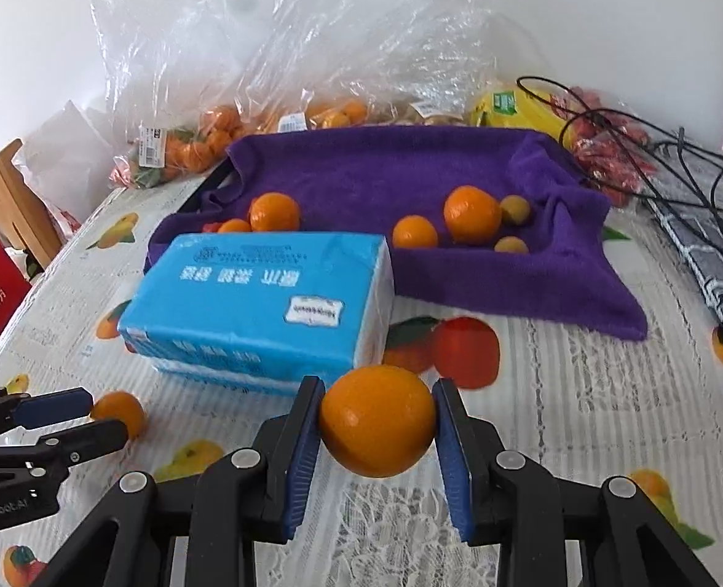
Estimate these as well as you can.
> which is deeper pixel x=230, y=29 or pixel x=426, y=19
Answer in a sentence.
As for pixel x=230, y=29 and pixel x=426, y=19, the farther away is pixel x=230, y=29.
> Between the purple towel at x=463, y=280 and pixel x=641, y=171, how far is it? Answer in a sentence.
A string stretched from pixel x=641, y=171 to the purple towel at x=463, y=280 would measure 225 mm.
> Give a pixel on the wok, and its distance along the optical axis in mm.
I can't find the wok in this picture.
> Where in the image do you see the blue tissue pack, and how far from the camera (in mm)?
x=267, y=305, 186 mm
